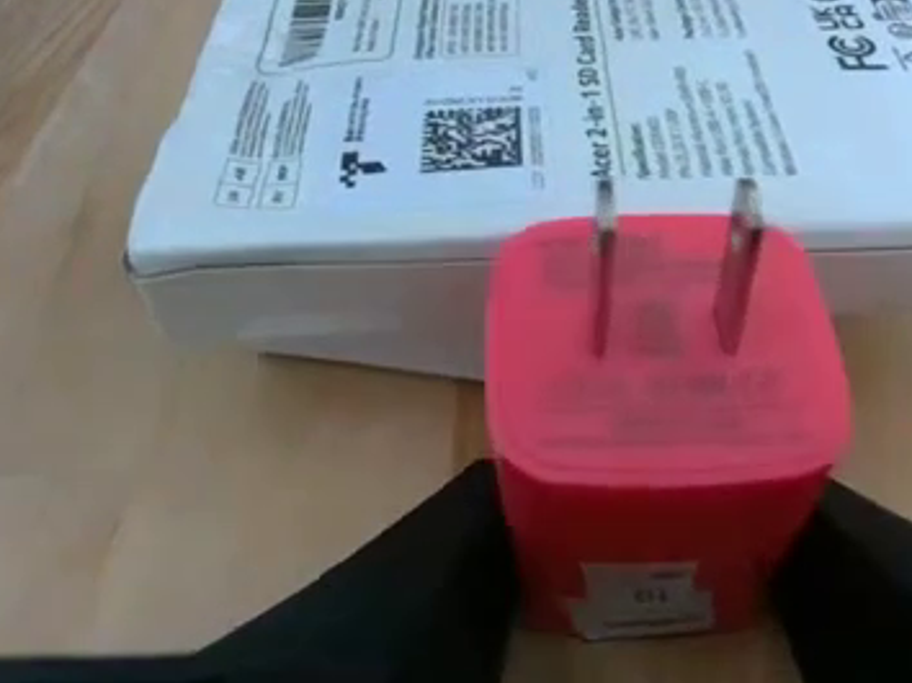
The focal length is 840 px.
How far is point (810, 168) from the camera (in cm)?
9.5
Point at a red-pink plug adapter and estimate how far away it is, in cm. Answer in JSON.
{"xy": [665, 380], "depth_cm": 7.1}
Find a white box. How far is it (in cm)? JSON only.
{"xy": [454, 68], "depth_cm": 10.7}
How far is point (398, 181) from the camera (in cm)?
9.4
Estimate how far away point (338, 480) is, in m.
0.100
